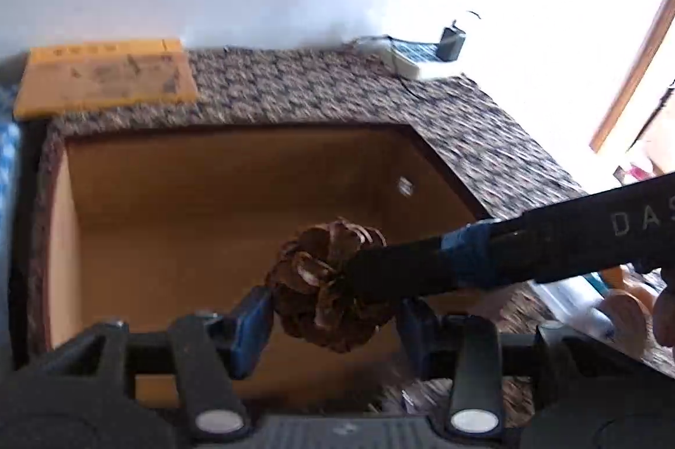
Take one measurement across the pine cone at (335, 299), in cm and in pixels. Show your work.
Physical span ≈ 4.3 cm
Endpoints: (315, 226), (349, 350)
Span in pixels = √((349 − 315)² + (350 − 226)²) = 129 px
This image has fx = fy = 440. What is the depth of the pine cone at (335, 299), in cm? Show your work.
Depth = focal length × physical span ÷ span in pixels = 440 × 4.3 ÷ 129 = 14.7 cm
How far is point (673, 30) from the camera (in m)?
1.251
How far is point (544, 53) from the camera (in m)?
1.096
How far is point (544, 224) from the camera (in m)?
0.090
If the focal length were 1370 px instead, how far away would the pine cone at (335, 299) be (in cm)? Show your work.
Depth = focal length × physical span ÷ span in pixels = 1370 × 4.3 ÷ 129 = 45.7 cm
